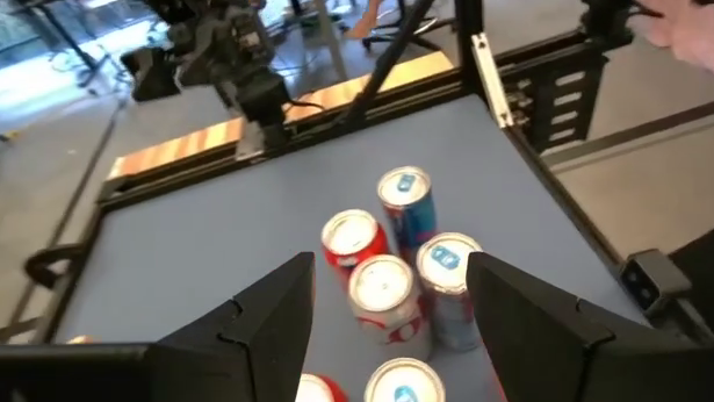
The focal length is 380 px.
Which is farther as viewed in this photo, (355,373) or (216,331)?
(355,373)

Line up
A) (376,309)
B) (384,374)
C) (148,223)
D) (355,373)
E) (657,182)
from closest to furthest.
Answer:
(384,374) → (376,309) → (355,373) → (148,223) → (657,182)

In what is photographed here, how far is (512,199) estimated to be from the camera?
1.618 ft

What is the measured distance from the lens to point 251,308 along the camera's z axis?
70mm

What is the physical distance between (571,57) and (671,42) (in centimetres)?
194.7

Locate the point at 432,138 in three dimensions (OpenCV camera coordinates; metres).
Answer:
(0.122, -0.101, 0.613)

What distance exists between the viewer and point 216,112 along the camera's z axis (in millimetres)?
2906

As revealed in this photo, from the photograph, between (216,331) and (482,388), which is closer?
(216,331)

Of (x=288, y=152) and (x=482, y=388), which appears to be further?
(x=288, y=152)

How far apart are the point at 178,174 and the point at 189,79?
1.039 feet

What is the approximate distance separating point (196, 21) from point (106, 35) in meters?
4.619

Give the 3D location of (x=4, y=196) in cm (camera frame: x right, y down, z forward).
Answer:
(-272.5, -3.1, 286.3)

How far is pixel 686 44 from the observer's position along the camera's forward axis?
1.887 m

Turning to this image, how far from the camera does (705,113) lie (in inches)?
64.43

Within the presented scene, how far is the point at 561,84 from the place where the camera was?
2.217 feet

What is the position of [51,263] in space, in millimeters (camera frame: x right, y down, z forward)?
(-523, 106, 634)

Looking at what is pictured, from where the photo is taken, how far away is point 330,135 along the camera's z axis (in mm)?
682

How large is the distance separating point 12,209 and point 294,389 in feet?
11.870

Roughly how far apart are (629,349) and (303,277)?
63 mm

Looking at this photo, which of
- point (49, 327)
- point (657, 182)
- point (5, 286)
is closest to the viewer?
point (49, 327)

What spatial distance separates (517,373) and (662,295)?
0.340m

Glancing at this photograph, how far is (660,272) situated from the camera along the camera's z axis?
1.091 feet

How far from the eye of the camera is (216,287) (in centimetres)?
53.3
